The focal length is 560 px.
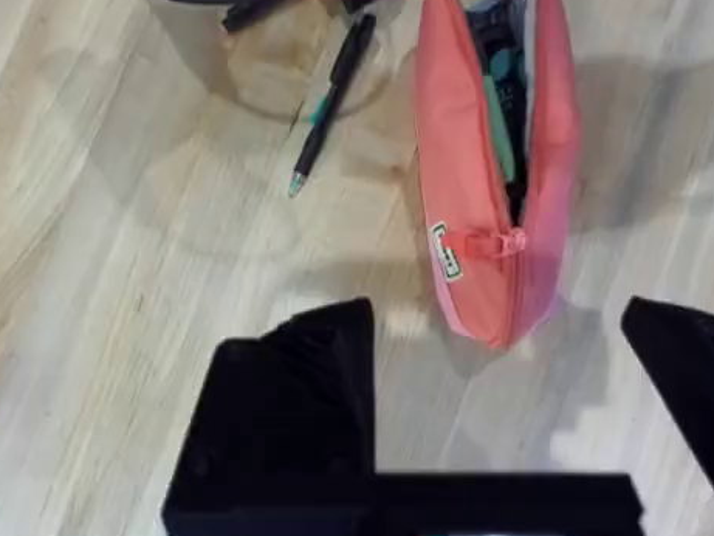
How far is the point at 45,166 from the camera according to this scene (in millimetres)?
430

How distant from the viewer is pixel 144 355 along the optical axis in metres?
0.408

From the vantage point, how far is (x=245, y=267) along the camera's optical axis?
0.408 m

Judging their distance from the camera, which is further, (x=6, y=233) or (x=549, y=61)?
(x=6, y=233)

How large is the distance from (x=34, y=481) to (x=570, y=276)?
1.326ft

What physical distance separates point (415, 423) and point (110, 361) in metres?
0.222

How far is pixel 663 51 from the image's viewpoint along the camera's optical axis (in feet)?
1.300

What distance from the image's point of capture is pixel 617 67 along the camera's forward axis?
39.8 centimetres

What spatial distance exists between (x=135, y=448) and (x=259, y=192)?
0.201 m

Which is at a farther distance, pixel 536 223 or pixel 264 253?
pixel 264 253

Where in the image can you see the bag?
(493,130)

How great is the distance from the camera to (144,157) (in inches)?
16.67

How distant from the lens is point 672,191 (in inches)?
15.18

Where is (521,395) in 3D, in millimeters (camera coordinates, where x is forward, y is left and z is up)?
(380, -112, -87)

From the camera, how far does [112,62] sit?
434mm

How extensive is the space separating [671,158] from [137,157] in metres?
0.384

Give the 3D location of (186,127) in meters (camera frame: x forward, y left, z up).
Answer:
(0.423, 0.126, 0.104)

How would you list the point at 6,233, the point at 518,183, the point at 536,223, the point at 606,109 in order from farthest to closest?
the point at 6,233
the point at 606,109
the point at 518,183
the point at 536,223
